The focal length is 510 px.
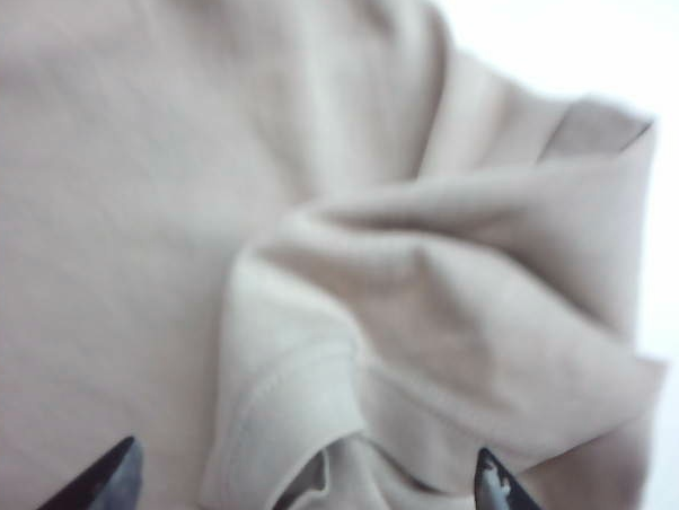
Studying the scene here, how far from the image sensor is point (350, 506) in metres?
0.156

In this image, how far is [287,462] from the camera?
0.461 feet

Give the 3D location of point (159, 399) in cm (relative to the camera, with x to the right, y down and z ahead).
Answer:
(-6.0, 4.8, 17.3)

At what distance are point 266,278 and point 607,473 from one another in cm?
13.2

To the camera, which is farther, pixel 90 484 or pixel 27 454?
pixel 27 454

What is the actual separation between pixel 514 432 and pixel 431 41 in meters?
0.142

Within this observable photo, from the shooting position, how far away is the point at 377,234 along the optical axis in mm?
178

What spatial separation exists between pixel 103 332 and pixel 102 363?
0.010 metres

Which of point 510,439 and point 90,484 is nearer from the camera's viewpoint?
point 90,484

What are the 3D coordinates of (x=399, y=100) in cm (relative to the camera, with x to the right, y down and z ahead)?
(2.2, -5.6, 18.7)

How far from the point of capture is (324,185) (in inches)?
7.17

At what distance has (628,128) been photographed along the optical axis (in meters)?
0.192

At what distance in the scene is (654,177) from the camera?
0.632 feet

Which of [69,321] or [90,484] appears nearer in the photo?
[90,484]

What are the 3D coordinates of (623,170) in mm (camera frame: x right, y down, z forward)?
(102, -30, 183)

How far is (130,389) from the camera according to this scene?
17.3cm

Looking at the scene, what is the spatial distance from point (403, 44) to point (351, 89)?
2.6cm

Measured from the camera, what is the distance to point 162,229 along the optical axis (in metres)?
0.179

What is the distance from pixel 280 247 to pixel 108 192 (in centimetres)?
6.2

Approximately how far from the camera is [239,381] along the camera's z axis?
0.152 metres

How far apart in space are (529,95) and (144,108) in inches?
5.51
